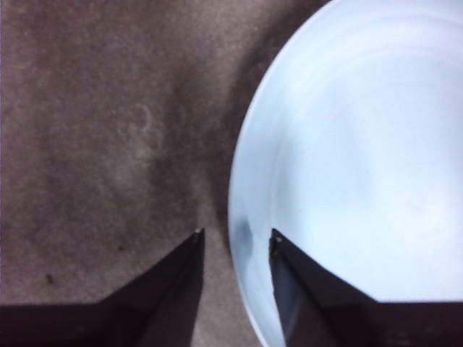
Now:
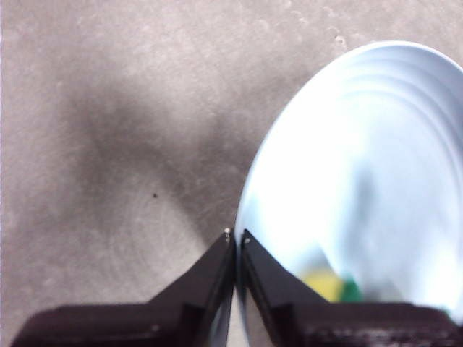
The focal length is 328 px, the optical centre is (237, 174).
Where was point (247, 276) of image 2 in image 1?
on the gripper
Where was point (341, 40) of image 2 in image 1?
out of view
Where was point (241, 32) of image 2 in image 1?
out of view
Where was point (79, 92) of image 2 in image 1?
out of view
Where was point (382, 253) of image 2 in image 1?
out of view
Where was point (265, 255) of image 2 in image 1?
on the gripper
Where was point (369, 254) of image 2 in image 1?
out of view
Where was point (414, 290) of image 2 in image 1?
out of view
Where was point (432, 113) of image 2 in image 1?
out of view
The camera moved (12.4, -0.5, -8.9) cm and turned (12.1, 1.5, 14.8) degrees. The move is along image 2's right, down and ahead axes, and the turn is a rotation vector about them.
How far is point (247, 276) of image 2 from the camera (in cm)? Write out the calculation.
Match in image 1: it moves with the camera, so can't triangulate
Depth ≈ 10.3 cm
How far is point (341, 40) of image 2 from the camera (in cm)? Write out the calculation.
Match in image 1: out of view, so can't triangulate
Depth ≈ 32.1 cm
